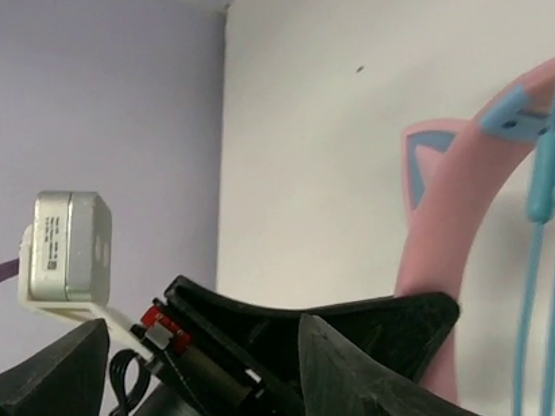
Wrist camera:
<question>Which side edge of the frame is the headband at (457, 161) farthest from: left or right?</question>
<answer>left</answer>
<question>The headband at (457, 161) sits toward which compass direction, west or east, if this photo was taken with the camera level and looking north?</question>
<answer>east</answer>
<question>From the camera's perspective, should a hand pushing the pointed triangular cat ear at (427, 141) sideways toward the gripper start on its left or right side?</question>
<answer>right</answer>
